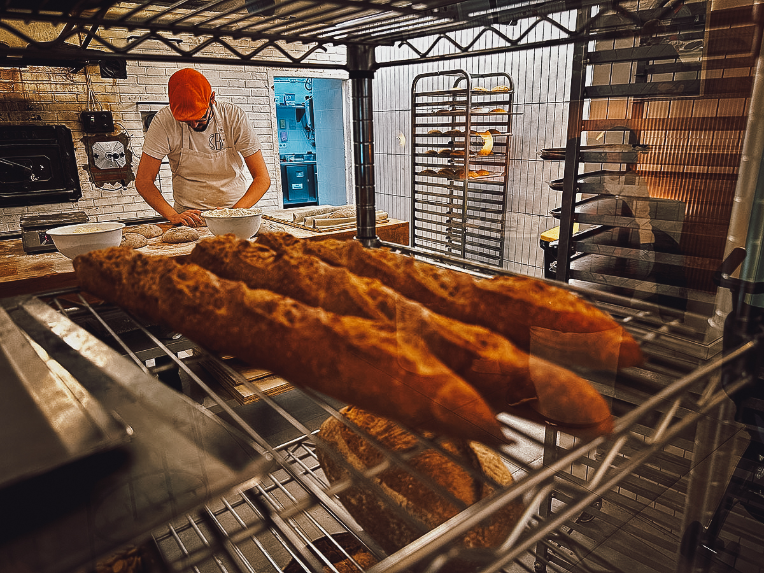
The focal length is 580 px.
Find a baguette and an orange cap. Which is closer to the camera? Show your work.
Baguette: at (293, 341), depth ≈ 67.2 cm
Orange cap: at (188, 95), depth ≈ 252.2 cm
Depths: 67.2 < 252.2
Answer: baguette
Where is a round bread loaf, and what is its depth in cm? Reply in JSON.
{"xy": [410, 485], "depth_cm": 64.1}
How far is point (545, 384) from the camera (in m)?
0.590
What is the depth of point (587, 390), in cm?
58.6
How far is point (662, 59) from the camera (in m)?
0.653
